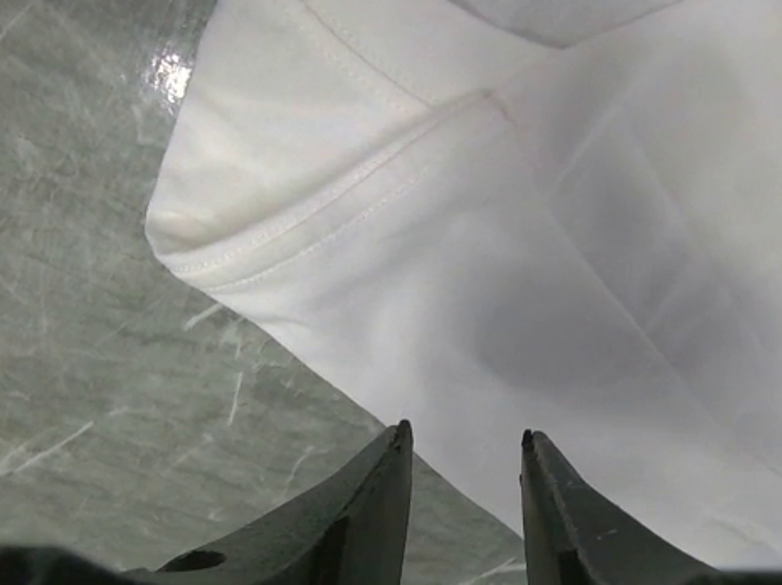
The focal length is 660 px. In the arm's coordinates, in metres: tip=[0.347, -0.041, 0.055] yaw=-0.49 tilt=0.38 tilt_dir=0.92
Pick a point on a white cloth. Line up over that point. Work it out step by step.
White cloth: pixel (708, 242)
Where the gripper would land: (463, 349)
Offset right in the picture: about 0.064 m
Offset up in the picture: about 0.032 m
Picture right, in the arm's axes = (cos(yaw), sin(yaw)) = (cos(-0.49), sin(-0.49)) = (0.882, -0.471)
Picture up, in the arm's axes = (-sin(yaw), cos(yaw)) = (0.471, 0.882)
Move = offset right * picture right + offset up * picture up = 0.064 * (0.882, -0.471) + 0.032 * (0.471, 0.882) = (0.072, -0.002) m
Target = tip + move = (0.347, -0.041) + (0.072, -0.002) = (0.419, -0.043) m
Distance to move = sqrt(0.072^2 + (-0.002)^2) = 0.072 m
Lined up before moving (within 0.02 m)? 0.072 >= 0.02, so no
